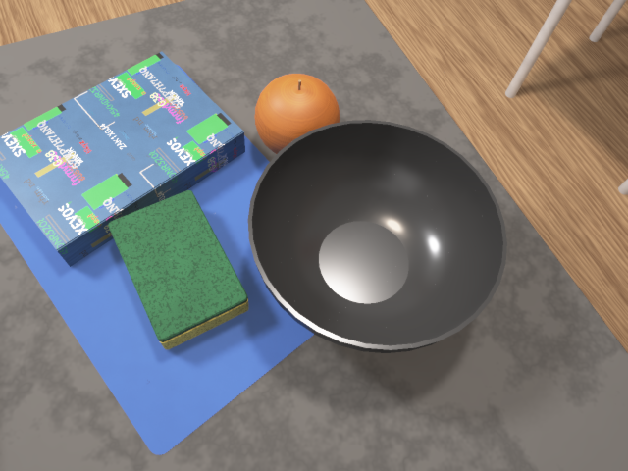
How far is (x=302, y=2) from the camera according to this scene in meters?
0.609

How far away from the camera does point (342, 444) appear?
388 millimetres

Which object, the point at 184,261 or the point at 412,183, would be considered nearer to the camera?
the point at 184,261

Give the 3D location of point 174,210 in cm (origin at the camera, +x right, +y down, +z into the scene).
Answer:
(-11.7, -2.1, 43.6)

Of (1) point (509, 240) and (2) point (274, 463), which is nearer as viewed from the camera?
(2) point (274, 463)

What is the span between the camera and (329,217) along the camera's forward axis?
469 millimetres

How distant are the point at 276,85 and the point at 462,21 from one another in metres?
1.284

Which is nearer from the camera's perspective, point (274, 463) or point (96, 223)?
point (274, 463)

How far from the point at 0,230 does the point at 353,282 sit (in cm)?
30.6

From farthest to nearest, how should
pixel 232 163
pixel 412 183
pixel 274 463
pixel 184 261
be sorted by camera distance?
pixel 232 163, pixel 412 183, pixel 184 261, pixel 274 463

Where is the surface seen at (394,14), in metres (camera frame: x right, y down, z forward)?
(0.238, -0.650, 1.532)

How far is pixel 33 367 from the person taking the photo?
1.302ft

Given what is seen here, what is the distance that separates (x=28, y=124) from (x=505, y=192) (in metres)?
0.444

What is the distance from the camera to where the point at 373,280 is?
0.446 m

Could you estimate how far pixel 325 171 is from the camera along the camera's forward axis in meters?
0.460

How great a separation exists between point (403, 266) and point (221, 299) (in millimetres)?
160

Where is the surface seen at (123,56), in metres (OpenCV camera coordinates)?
(-0.201, -0.189, 0.549)

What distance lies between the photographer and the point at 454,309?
1.324 ft

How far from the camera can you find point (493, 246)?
407 mm

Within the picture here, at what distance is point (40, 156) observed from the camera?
44.8cm

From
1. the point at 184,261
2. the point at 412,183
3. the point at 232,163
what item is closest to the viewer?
the point at 184,261

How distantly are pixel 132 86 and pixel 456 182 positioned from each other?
31.0cm

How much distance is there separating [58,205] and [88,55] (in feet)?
0.672
